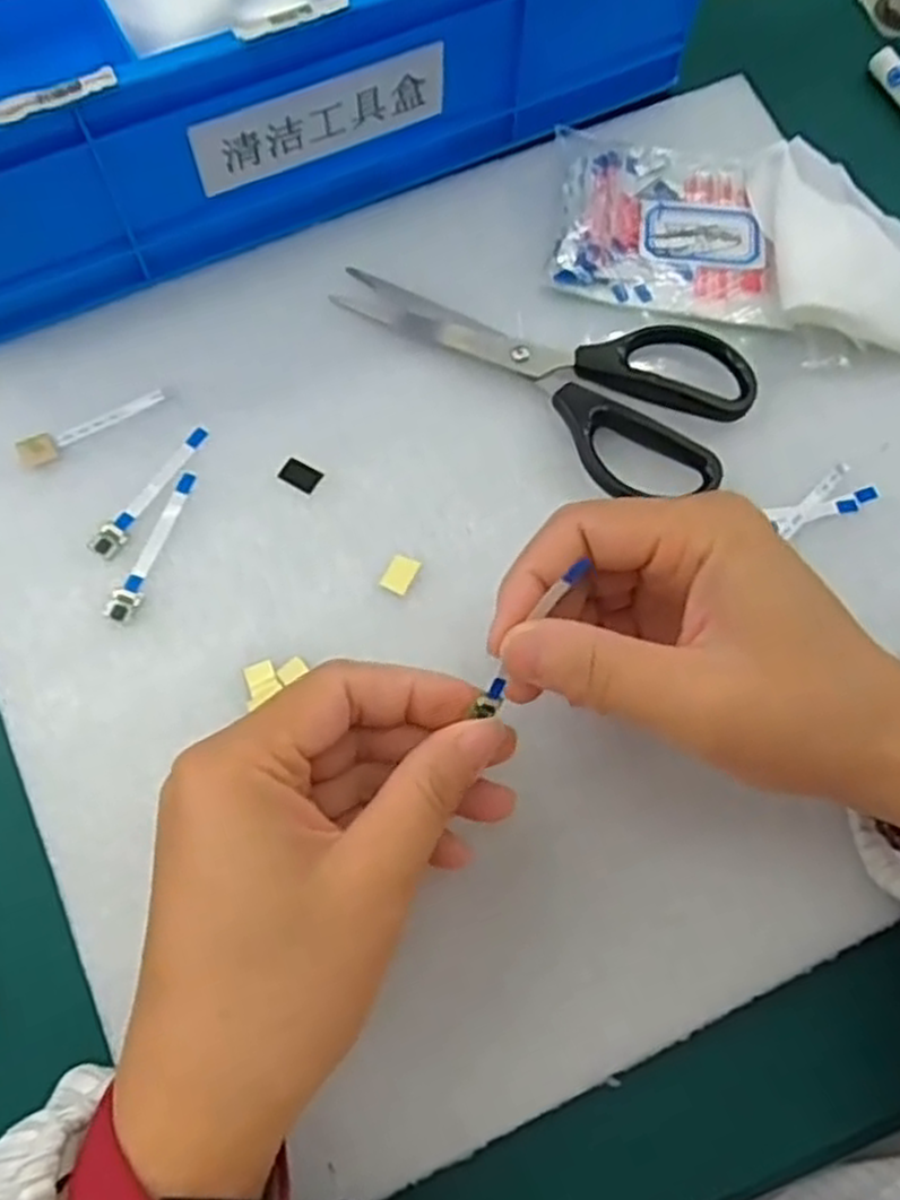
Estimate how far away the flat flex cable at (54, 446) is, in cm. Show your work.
Opposite edges: (16, 453), (165, 399)
Actual size parallel to the image plane ≈ 5.9 cm
Size in pixels = √((165 - 16)² + (453 - 399)²) = 158 px
Focal length ≈ 870 px
Distance from the camera = focal length · actual size / size in pixels = 870 · 5.9 / 158 = 32.5 cm
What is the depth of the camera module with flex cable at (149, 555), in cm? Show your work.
Opposite edges: (196, 475), (111, 620)
Actual size parallel to the image plane ≈ 6.0 cm
Size in pixels = √((196 - 111)² + (620 - 475)²) = 168 px
Distance from the camera = focal length · actual size / size in pixels = 870 · 6.0 / 168 = 31.1 cm
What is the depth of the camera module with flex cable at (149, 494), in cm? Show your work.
Opposite edges: (205, 428), (97, 554)
Actual size parallel to the image plane ≈ 6.1 cm
Size in pixels = √((205 - 97)² + (554 - 428)²) = 166 px
Distance from the camera = focal length · actual size / size in pixels = 870 · 6.1 / 166 = 32.0 cm
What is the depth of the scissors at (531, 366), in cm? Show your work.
Opposite edges: (333, 302), (756, 376)
Actual size parallel to the image plane ≈ 16.5 cm
Size in pixels = √((756 - 333)² + (376 - 302)²) = 429 px
Distance from the camera = focal length · actual size / size in pixels = 870 · 16.5 / 429 = 33.5 cm
